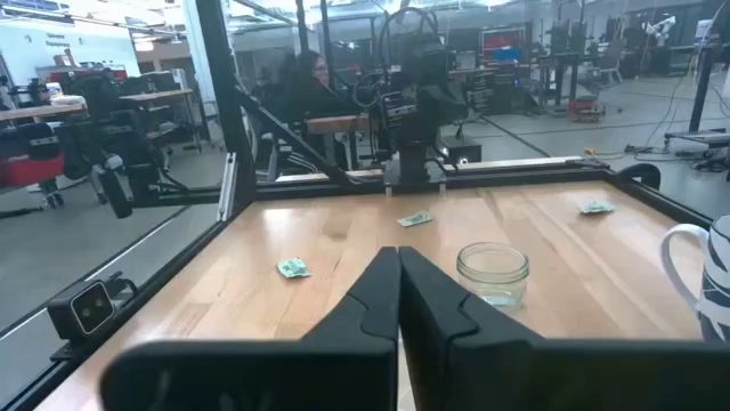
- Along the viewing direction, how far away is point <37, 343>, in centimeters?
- Depth: 39.5 cm.
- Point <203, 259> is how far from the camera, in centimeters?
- Maybe 55.7 cm.
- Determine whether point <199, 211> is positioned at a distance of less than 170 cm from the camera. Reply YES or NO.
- YES
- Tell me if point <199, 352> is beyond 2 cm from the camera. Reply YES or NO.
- YES
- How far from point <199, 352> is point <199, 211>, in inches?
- Roughly 33.7 in.
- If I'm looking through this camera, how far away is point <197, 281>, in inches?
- It's roughly 19.6 in from the lens.
